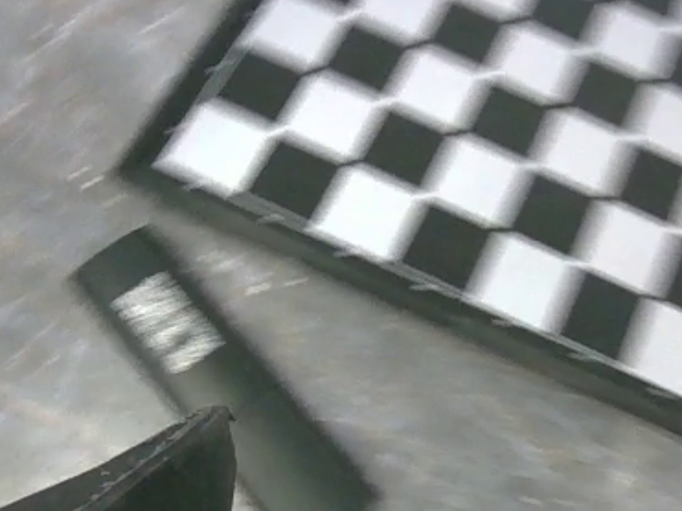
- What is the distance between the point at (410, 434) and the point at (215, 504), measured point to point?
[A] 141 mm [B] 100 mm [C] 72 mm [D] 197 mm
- [D] 197 mm
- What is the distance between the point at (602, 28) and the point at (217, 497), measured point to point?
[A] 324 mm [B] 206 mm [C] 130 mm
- [A] 324 mm
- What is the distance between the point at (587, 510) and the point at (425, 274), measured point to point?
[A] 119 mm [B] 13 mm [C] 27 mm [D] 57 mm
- [A] 119 mm
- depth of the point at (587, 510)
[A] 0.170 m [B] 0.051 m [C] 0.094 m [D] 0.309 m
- [D] 0.309 m
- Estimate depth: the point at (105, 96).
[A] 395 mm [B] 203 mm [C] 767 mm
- [A] 395 mm
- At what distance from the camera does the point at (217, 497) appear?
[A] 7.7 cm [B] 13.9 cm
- [B] 13.9 cm
